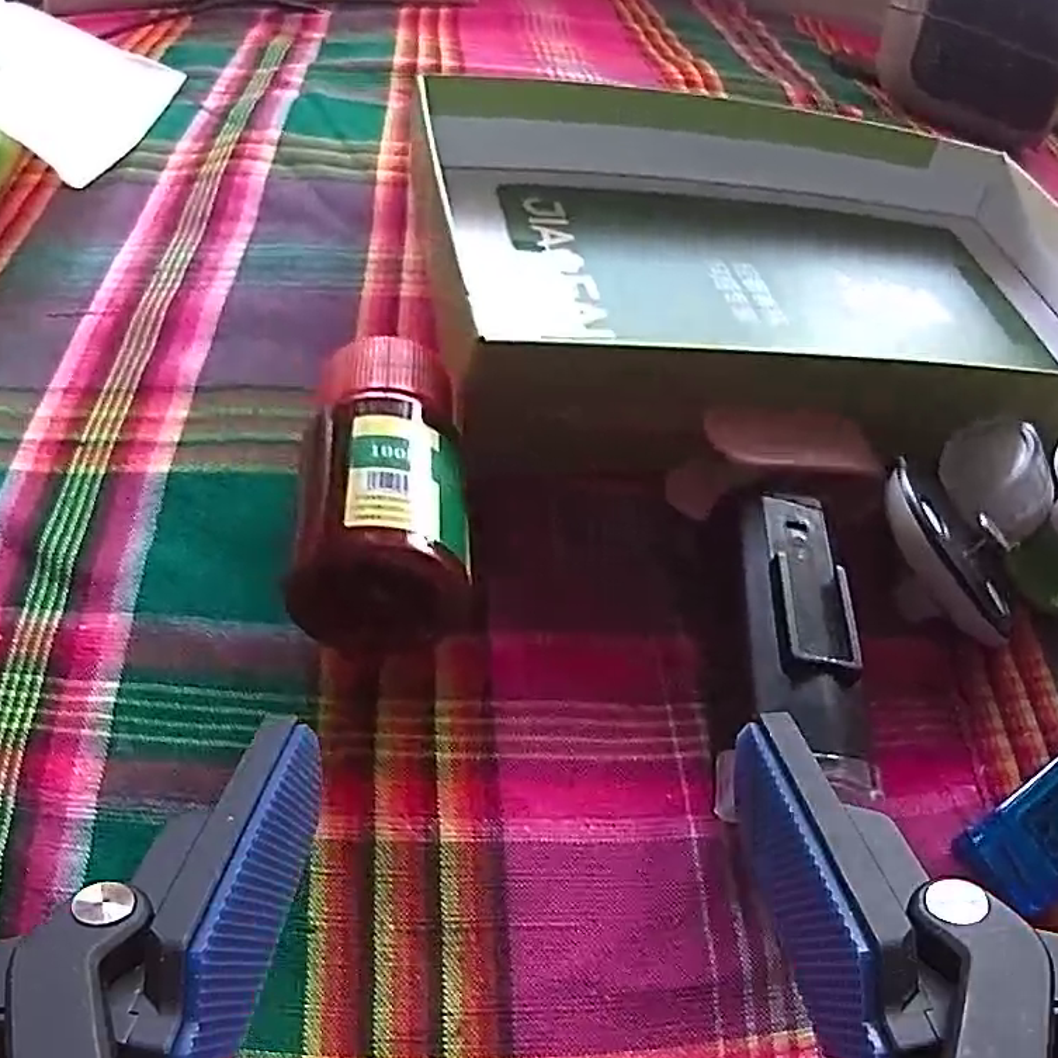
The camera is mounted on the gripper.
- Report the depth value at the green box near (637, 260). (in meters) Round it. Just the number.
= 0.25
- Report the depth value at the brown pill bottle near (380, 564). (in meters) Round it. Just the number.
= 0.14
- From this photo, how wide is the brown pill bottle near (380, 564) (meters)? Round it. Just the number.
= 0.03
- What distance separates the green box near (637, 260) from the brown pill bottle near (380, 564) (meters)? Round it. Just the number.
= 0.15
